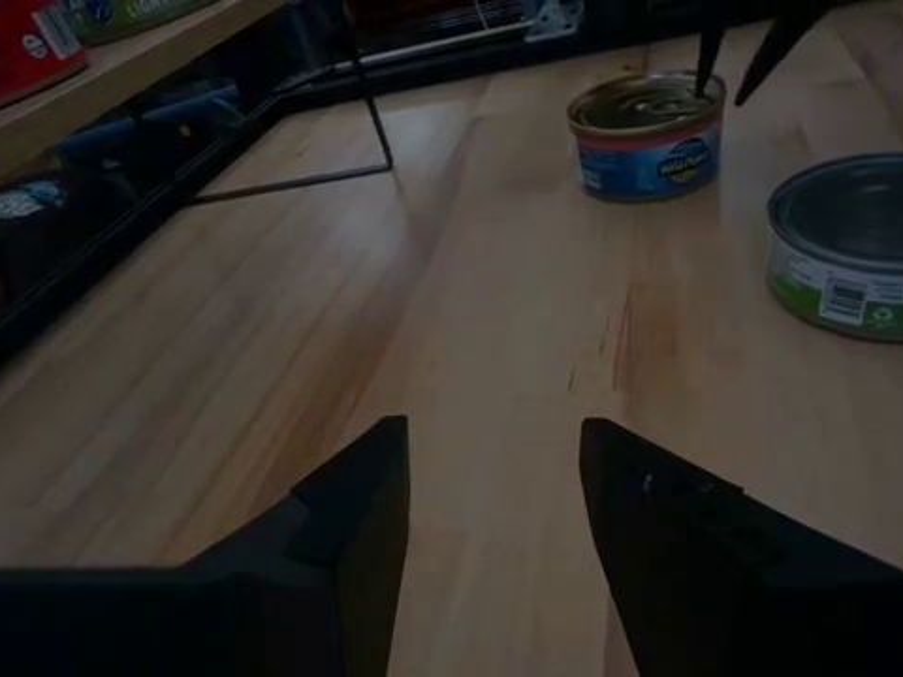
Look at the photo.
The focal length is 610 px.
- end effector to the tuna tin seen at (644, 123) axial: 10.0in
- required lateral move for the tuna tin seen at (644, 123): Right
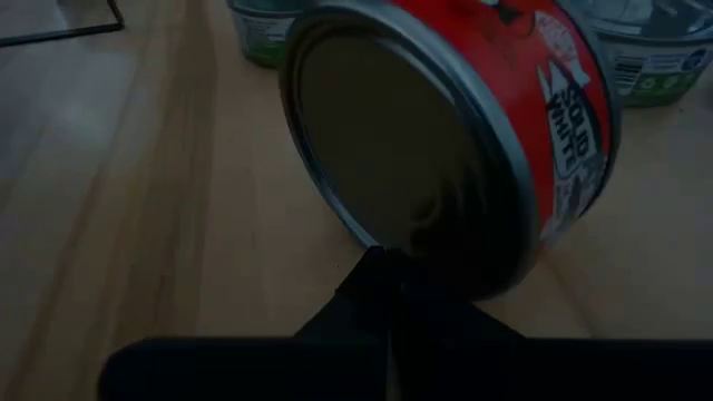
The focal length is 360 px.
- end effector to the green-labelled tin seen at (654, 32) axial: 3.1in
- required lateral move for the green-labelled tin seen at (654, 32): Right
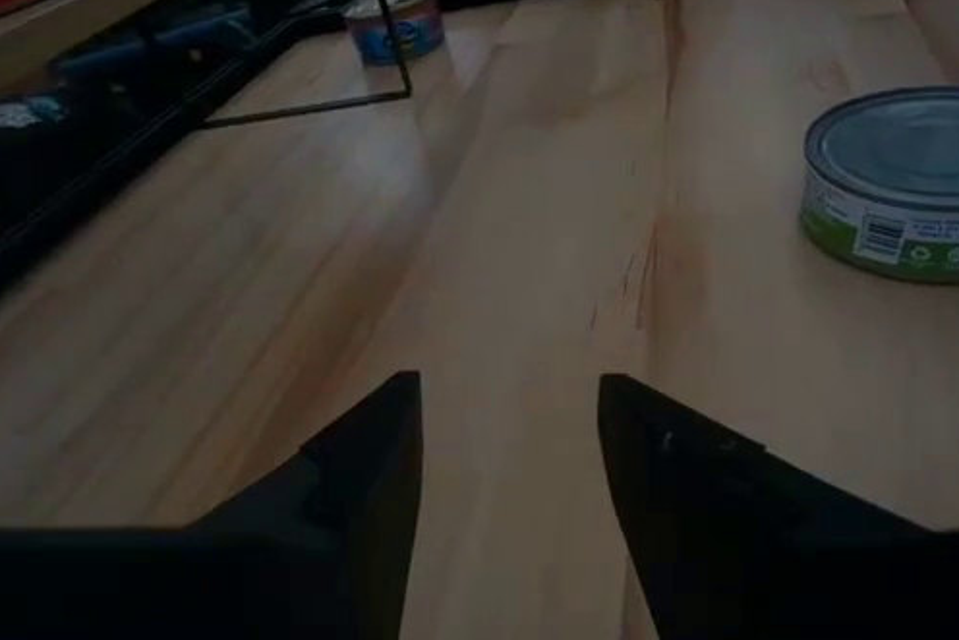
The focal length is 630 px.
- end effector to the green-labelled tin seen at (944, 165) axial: 4.6in
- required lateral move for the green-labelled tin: Right
